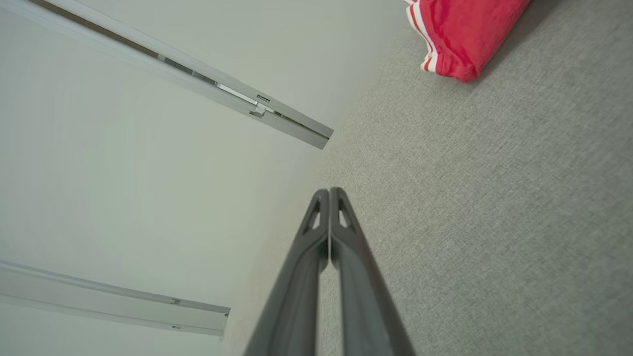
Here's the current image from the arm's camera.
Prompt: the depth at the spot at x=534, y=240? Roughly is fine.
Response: ~13 cm.

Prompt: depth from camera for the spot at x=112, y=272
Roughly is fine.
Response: ~102 cm.

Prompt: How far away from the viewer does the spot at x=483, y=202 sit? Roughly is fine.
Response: ~16 cm.

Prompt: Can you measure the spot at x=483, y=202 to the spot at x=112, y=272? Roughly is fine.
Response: ~132 cm.

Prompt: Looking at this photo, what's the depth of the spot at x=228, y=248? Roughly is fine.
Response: ~102 cm.

